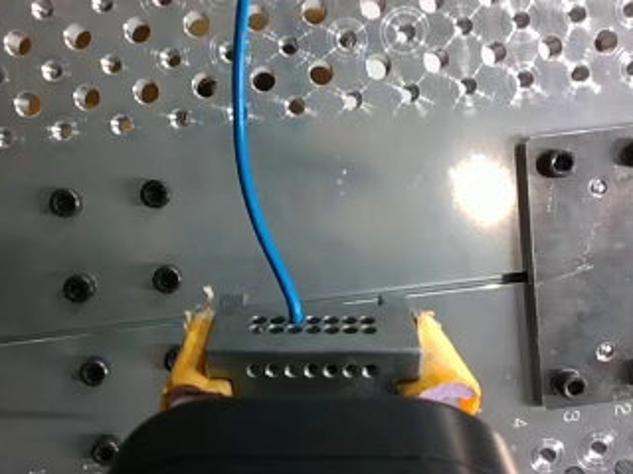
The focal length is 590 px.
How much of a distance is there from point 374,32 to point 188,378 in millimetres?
144

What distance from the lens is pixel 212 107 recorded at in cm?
20.6

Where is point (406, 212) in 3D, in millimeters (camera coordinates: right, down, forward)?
(32, -9, 214)

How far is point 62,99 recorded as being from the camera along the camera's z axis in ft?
0.664

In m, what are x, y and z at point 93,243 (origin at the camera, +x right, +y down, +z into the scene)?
(-0.078, 0.002, 0.208)

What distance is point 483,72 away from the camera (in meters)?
0.211

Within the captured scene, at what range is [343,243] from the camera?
214 mm

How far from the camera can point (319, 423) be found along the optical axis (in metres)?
0.079

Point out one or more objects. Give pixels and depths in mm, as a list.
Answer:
- black plate (596, 267): 216 mm
- connector (313, 330): 118 mm

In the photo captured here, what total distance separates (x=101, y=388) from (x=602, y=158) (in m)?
0.195

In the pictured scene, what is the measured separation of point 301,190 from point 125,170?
61mm

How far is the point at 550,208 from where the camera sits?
21.3cm

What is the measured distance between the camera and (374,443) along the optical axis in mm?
76

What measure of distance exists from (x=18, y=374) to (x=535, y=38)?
21.7cm

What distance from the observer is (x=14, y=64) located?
200mm

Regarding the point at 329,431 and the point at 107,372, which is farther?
the point at 107,372

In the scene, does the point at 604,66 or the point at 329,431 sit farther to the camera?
the point at 604,66

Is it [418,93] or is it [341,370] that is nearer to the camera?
[341,370]
